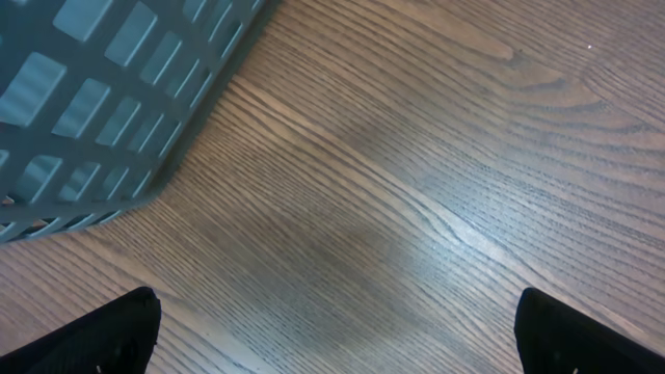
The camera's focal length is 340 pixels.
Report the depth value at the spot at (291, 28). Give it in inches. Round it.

10 in, roughly.

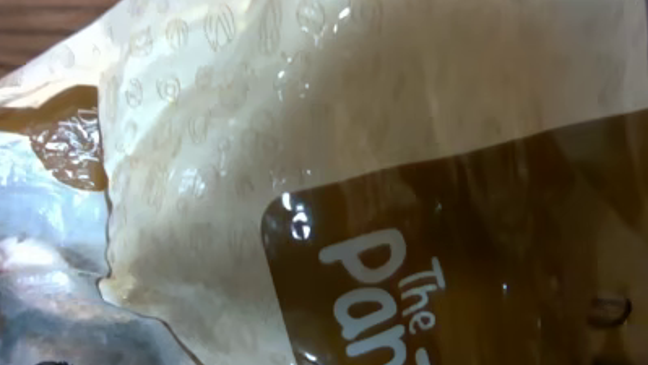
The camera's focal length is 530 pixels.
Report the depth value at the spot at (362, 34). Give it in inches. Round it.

3 in, roughly.

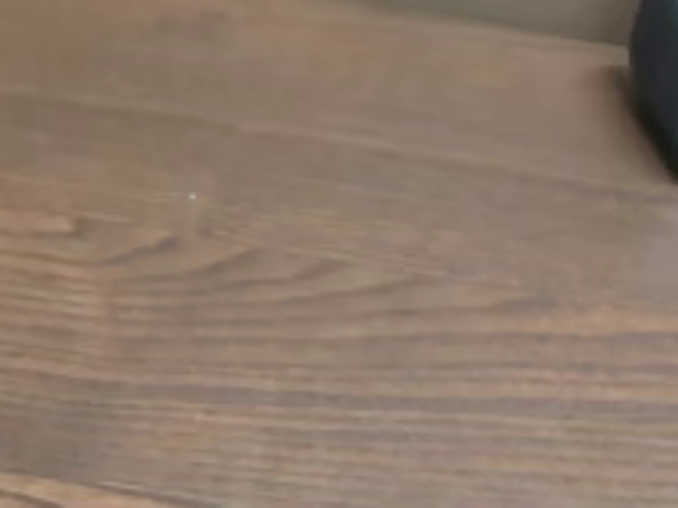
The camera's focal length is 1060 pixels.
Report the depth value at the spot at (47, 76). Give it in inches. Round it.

19 in, roughly.

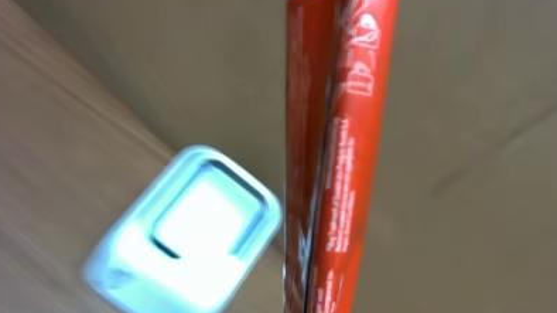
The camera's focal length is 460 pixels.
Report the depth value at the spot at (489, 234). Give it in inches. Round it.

14 in, roughly.

